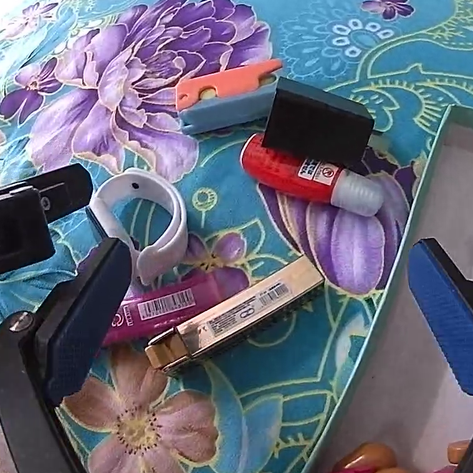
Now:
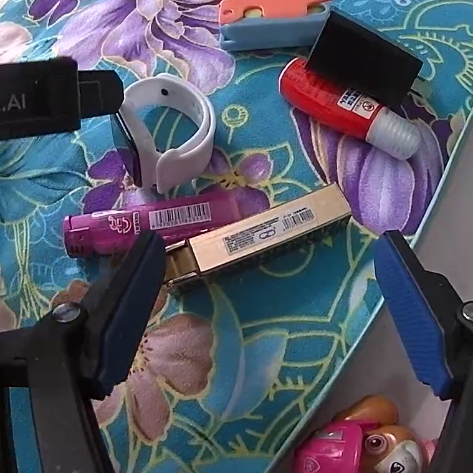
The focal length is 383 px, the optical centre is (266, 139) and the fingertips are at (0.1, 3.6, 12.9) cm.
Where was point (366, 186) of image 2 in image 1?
[338, 248]
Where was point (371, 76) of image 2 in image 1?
[326, 142]
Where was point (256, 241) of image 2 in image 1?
[238, 321]
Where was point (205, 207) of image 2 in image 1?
[188, 294]
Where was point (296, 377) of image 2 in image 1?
[296, 435]
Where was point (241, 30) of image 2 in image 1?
[198, 114]
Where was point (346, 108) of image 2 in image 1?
[307, 177]
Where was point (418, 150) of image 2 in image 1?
[384, 203]
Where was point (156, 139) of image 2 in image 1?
[133, 234]
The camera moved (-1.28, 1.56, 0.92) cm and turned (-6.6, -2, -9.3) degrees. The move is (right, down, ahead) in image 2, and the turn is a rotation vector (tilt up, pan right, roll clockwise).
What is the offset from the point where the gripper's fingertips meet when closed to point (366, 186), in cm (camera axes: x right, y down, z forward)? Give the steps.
In image 1: (338, 248)
Lens distortion: small
Corrected for the turn = (338, 248) rotated by (6.6, 2, 9.3) degrees = (335, 213)
Disparity in x = 335 - 366 = -31 px
Pixels from centre = 335 - 266 = 69 px
Depth = (focal length × move right - pixels from centre × move ahead) / disparity = (383 × (-1.28) - 69 × 0.92) / (-31) = (-490.24 - 63.48) / (-31) = -553.72 / (-31) = 17.9 cm
Right of the camera ≈ 4.8 cm
Down from the camera ≈ 2.3 cm
From the fingertips = (right, down, depth) - fingertips = (4.8, 2.3, 17.9) - (0.1, 3.6, 12.9) = (4.7, -1.3, 5.0) cm
Between the fingers? no
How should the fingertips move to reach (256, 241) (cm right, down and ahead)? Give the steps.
In image 1: (238, 321)
Lens distortion: too large to triangulate
Depth by eye ≈ 14.1 cm
Right of the camera = (x - centre x) × depth / focal length = (256 - 266) × 14.1 / 383 = -0.4 cm
Down from the camera = (y - centre y) × depth / focal length = (241 - 139) × 14.1 / 383 = 3.8 cm
From the fingertips = (right, down, depth) - fingertips = (-0.4, 3.8, 14.1) - (0.1, 3.6, 12.9) = (-0.5, 0.2, 1.2) cm
Between the fingers? maybe
